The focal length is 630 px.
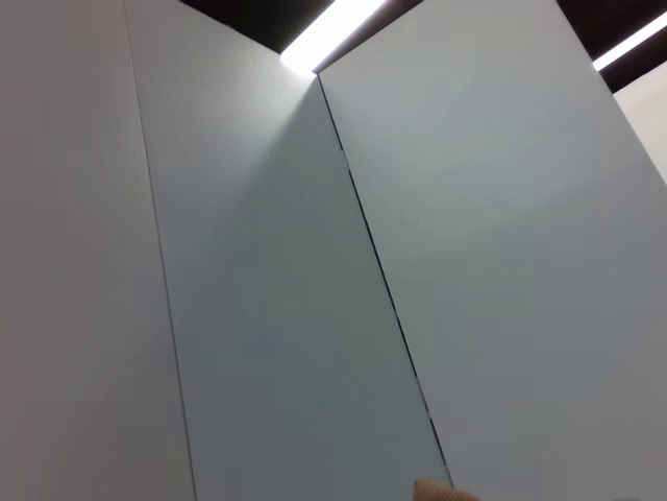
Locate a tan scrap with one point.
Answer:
(433, 491)

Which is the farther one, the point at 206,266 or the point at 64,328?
the point at 206,266

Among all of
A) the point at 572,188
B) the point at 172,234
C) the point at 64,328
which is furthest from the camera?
the point at 572,188

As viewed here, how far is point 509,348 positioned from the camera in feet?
3.040

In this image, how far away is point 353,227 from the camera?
3.559ft

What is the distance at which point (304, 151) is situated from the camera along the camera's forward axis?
1066 millimetres

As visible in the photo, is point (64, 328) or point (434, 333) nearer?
point (64, 328)

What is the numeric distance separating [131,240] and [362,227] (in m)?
0.494

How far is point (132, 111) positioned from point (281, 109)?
0.338m

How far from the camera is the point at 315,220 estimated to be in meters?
1.004

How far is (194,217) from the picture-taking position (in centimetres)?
78.9

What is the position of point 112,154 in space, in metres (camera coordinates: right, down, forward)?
(-0.242, -0.111, 0.721)

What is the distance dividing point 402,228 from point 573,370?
0.354m

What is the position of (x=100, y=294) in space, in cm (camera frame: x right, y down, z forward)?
(-22.5, 4.2, 63.7)

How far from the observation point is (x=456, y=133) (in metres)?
1.038

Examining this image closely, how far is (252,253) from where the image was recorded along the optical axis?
85.0 cm

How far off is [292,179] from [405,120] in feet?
0.788

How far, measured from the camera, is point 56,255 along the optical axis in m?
0.615
